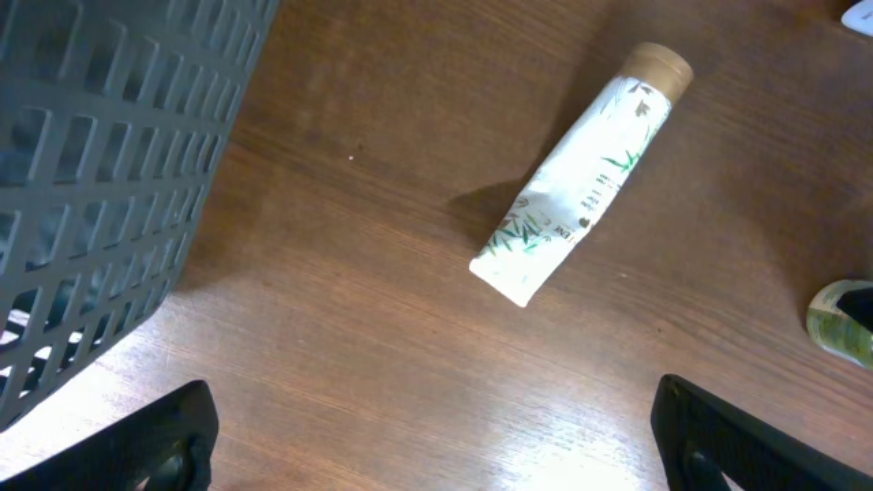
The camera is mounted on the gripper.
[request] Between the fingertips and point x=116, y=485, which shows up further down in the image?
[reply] Point x=116, y=485
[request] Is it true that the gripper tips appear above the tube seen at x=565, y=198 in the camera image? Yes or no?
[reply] No
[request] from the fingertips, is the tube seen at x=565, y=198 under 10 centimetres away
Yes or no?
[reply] No
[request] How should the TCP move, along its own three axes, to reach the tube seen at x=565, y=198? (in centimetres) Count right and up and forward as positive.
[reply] 9.7, -4.3, 24.7
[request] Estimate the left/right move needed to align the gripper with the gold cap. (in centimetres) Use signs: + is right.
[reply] 15.1
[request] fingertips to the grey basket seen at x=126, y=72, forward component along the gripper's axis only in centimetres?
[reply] 12.1
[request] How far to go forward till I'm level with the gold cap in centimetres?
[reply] 25.7
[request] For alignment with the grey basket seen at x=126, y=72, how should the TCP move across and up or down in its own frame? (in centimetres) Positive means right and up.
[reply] -12.6, 5.7
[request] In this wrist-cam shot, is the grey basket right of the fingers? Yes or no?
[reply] No
